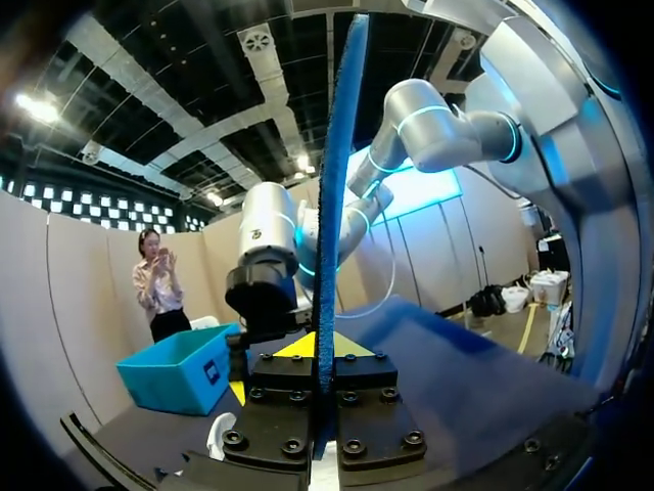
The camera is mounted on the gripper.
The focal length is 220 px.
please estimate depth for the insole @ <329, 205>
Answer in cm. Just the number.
7

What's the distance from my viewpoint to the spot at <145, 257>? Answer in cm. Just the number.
121

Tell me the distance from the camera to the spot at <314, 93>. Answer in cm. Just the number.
401

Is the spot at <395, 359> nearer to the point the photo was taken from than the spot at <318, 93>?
Yes

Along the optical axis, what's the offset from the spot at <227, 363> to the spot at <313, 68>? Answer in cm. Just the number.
272

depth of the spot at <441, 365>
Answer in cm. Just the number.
34

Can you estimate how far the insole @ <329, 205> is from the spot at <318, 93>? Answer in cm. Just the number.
536

